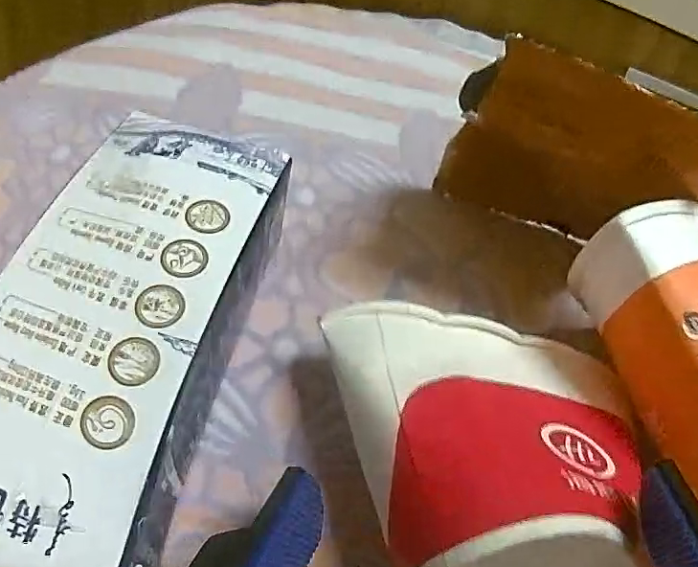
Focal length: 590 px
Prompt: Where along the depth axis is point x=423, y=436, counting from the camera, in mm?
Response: 116 mm

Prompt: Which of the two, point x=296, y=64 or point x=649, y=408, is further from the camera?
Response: Point x=296, y=64

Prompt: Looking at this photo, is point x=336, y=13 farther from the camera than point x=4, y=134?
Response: Yes

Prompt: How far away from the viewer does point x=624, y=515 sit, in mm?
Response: 102 mm

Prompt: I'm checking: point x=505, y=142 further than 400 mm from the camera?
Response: No

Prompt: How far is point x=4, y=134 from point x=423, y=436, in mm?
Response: 206 mm

